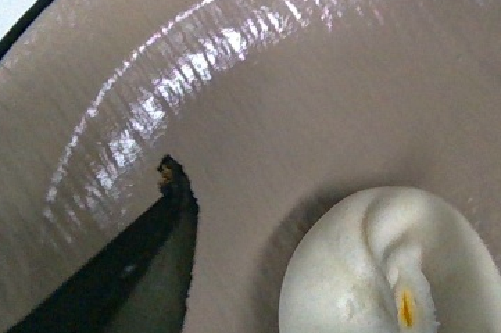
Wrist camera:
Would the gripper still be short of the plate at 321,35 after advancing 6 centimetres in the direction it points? yes
